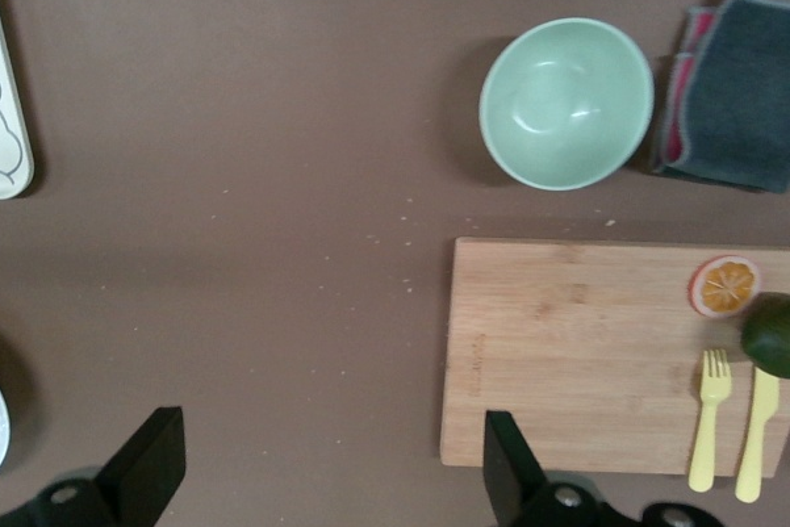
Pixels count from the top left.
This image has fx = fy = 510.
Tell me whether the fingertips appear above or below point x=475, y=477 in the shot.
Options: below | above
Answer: above
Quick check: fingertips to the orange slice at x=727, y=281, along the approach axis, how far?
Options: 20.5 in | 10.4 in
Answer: 10.4 in
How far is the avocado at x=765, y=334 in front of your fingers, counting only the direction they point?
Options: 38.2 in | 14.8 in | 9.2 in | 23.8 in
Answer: 9.2 in
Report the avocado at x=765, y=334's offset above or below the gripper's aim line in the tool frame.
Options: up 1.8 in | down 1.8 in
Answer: down 1.8 in
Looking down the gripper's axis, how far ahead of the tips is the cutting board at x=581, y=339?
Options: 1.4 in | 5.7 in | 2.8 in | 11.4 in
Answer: 11.4 in
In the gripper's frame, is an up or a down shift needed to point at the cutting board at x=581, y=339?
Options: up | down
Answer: down
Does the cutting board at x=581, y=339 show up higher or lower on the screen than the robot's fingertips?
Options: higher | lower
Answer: higher
